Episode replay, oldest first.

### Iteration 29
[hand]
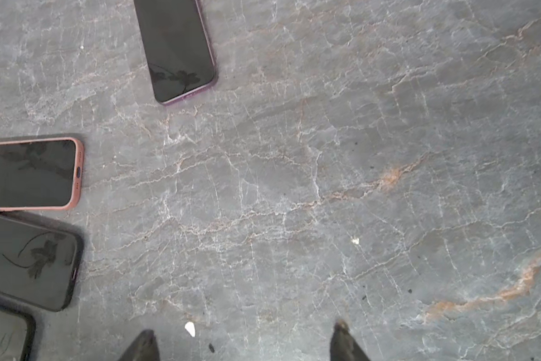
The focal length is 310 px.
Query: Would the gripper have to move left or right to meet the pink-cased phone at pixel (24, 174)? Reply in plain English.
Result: To bring the tool in line with the pink-cased phone at pixel (24, 174), nudge it left.

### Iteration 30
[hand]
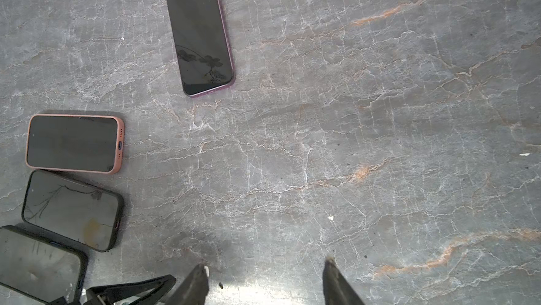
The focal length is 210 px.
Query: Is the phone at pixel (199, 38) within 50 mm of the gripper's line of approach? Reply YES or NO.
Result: NO
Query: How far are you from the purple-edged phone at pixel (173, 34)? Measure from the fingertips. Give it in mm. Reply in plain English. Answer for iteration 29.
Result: The purple-edged phone at pixel (173, 34) sits 311 mm from the gripper's fingertips.
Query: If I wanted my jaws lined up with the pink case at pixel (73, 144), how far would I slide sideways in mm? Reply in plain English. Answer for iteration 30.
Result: I need to move sideways to line up with the pink case at pixel (73, 144), and the move is 262 mm to the left.
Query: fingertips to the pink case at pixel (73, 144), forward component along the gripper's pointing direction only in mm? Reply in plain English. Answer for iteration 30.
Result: Only counting the approach direction, the pink case at pixel (73, 144) is forward of the fingertip plane by 209 mm.
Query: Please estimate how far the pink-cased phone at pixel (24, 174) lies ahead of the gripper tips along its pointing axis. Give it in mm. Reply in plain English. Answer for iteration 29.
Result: Measured along the approach axis, the fingertips are short of the pink-cased phone at pixel (24, 174) by 250 mm.
